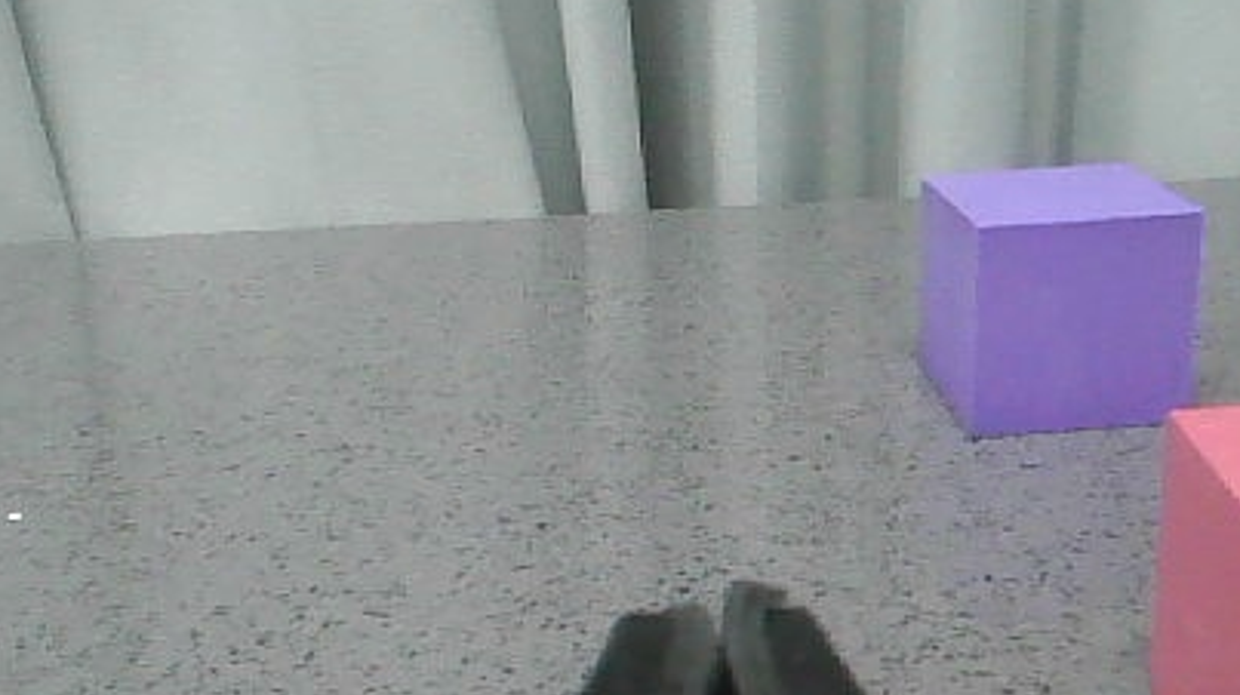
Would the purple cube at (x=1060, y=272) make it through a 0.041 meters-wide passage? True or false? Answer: false
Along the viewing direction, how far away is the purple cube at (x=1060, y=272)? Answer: 0.396 meters
